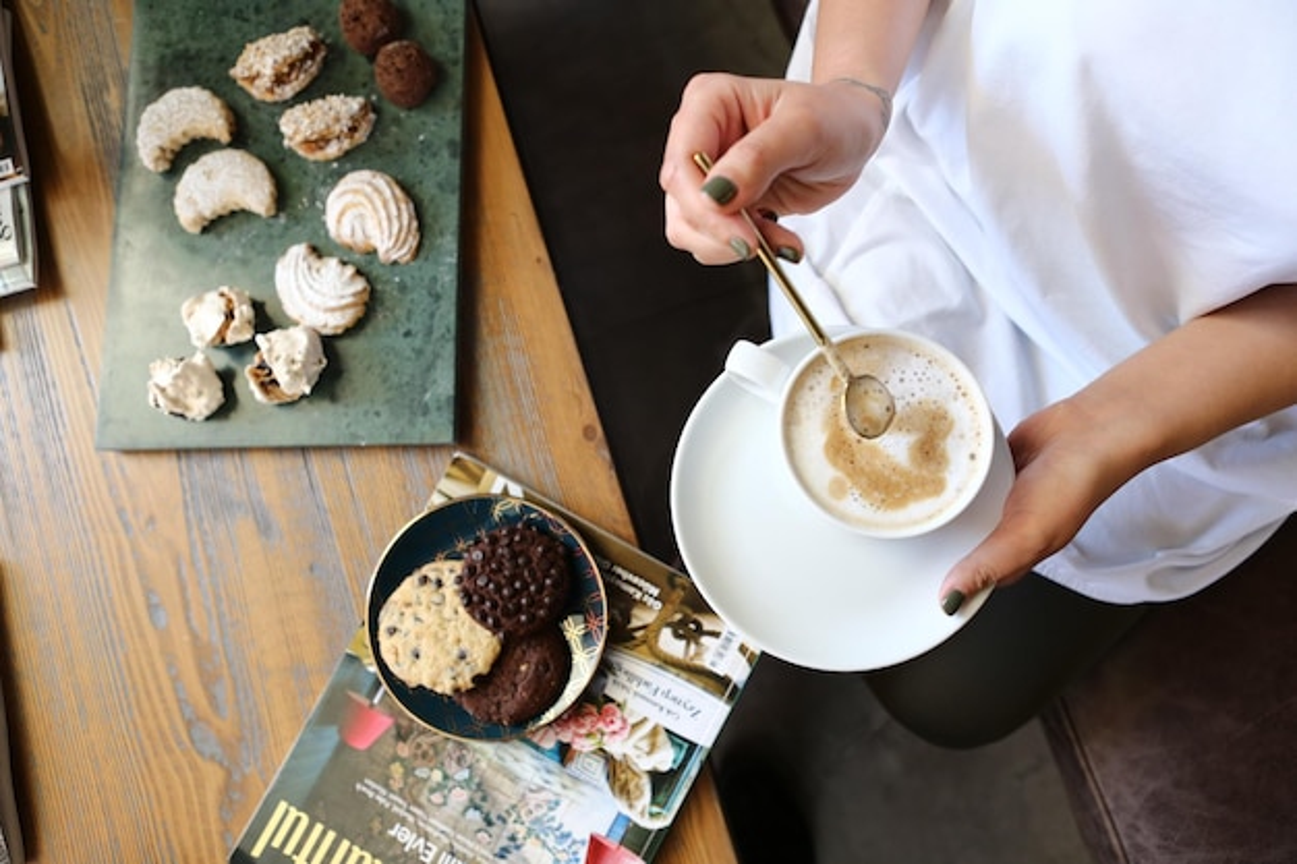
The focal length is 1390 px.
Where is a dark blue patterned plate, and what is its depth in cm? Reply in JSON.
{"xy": [452, 545], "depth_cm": 76.9}
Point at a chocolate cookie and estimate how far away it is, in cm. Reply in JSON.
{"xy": [434, 632], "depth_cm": 74.6}
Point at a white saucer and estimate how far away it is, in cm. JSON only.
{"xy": [809, 552], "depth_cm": 66.9}
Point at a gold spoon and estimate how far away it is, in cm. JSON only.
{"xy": [858, 388], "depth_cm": 63.1}
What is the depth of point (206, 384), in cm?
77.7
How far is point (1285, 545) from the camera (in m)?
0.868
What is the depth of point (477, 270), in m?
0.793
